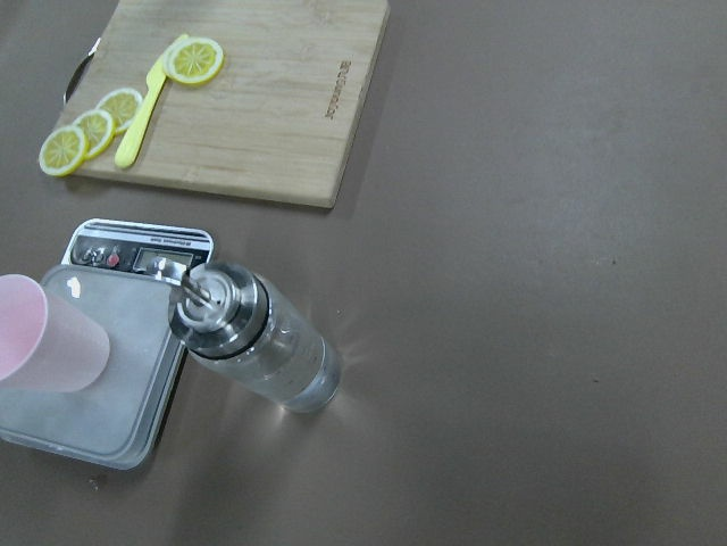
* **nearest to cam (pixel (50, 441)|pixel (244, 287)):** Pixel (244, 287).
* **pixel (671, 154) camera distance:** 0.432 metres.
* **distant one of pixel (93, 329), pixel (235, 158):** Pixel (235, 158).
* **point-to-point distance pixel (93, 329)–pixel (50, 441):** 0.092 metres.
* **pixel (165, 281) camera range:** 0.433 metres.
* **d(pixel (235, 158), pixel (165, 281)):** 0.136 metres.
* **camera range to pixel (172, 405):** 0.428 metres.
